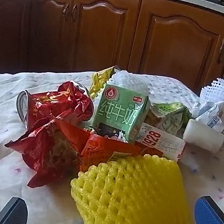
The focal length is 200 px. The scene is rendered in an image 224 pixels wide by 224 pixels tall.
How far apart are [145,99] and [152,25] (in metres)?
0.835

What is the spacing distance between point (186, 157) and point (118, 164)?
16.1 centimetres

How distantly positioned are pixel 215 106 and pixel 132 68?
0.762 m

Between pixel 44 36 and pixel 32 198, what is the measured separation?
1268 millimetres

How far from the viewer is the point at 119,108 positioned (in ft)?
0.768

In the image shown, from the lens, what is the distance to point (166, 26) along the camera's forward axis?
35.83 inches

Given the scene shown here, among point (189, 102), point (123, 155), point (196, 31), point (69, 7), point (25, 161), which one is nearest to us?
point (123, 155)

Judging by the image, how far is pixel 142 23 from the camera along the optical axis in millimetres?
960

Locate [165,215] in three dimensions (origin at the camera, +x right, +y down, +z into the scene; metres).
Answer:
(0.045, 0.086, 0.159)

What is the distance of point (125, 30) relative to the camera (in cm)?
101.5

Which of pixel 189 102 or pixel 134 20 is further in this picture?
pixel 134 20

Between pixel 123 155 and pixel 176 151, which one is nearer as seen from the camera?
pixel 123 155

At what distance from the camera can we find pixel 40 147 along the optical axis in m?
0.204

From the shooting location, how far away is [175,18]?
2.873 feet

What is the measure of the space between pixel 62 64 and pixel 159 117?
1056mm

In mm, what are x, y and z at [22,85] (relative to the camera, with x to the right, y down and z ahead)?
(-187, -60, 415)

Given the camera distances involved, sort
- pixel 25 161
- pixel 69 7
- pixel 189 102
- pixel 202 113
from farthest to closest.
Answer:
pixel 69 7, pixel 189 102, pixel 202 113, pixel 25 161

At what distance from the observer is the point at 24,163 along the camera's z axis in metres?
0.235

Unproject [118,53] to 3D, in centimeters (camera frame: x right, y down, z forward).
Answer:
(3.5, -30.7, 107.5)

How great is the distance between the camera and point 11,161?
23.3 cm

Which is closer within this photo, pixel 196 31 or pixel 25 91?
pixel 25 91

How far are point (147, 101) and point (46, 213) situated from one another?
0.160 meters

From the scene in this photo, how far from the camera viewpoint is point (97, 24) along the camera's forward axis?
1076mm
